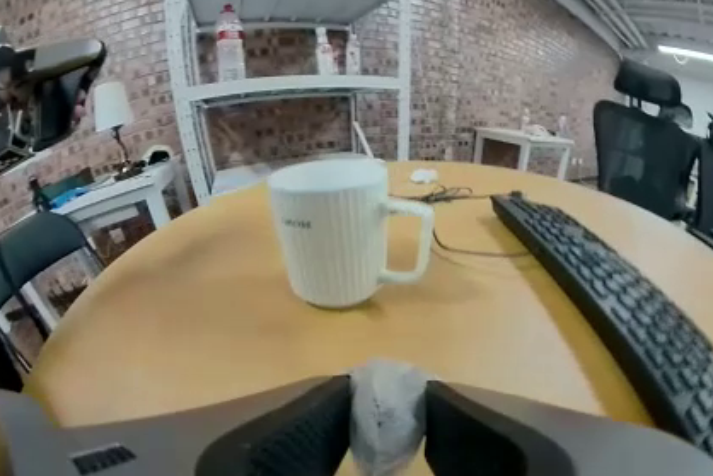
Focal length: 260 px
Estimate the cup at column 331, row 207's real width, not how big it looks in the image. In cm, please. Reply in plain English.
In reality, the cup at column 331, row 207 is 11.2 centimetres wide.
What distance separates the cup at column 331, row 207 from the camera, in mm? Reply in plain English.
The cup at column 331, row 207 is at a depth of 160 millimetres.
